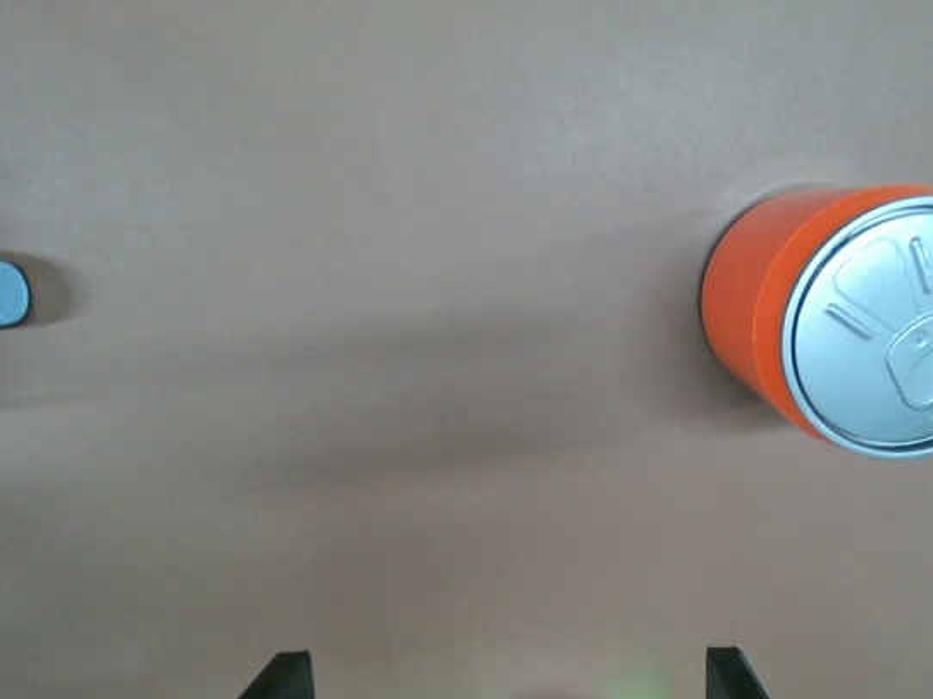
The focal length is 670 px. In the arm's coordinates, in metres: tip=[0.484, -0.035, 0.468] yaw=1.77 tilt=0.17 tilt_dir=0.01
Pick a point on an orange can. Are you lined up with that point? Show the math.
Orange can: at (882, 310)
Spot straight below the gripper: (554, 336)
Gap right in the image ≈ 0.204 m
Gap up in the image ≈ 0.050 m
Image right, in the arm's axes = (cos(yaw), sin(yaw)) = (cos(1.77), sin(1.77)) = (-0.198, 0.980)
Image up, in the arm's axes = (-sin(yaw), cos(yaw)) = (-0.980, -0.198)
Move = gap right × image right + gap up × image up = 0.204 × (-0.198, 0.980) + 0.050 × (-0.980, -0.198) = (-0.089, 0.190) m
Target = tip + move = (0.484, -0.035) + (-0.089, 0.190) = (0.395, 0.155) m
Length of the move = √((-0.089)² + 0.190²) = 0.210 m
Lined up (within 0.02 m)? 0.210 ≥ 0.02, so no
